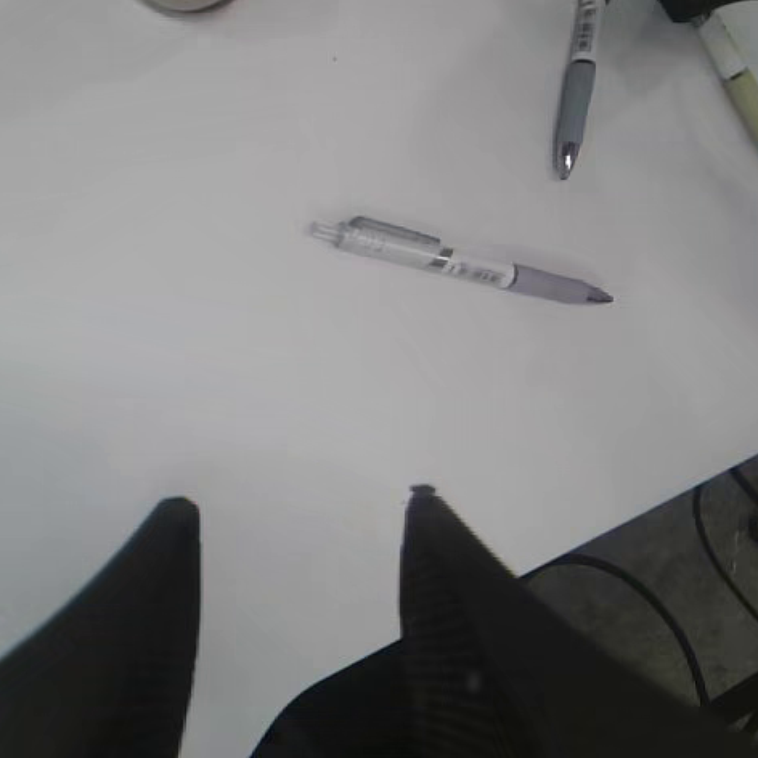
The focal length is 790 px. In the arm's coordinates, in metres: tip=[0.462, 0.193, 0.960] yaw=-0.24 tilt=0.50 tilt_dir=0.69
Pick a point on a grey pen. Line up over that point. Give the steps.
Grey pen: pixel (368, 236)
Spot straight below the gripper: (140, 440)
Error right in the image ≈ 0.092 m
Error up in the image ≈ 0.083 m
Image right, in the arm's axes = (cos(yaw), sin(yaw)) = (cos(-0.24), sin(-0.24)) = (0.971, -0.238)
Image up, in the arm's axes = (-sin(yaw), cos(yaw)) = (0.238, 0.971)
Move = error right * image right + error up * image up = 0.092 * (0.971, -0.238) + 0.083 * (0.238, 0.971) = (0.109, 0.059) m
New position = tip + move = (0.462, 0.193) + (0.109, 0.059) = (0.571, 0.252) m
Distance to move = sqrt(0.109^2 + 0.059^2) = 0.124 m
Lined up to begin with (within 0.02 m)? 0.124 >= 0.02, so no
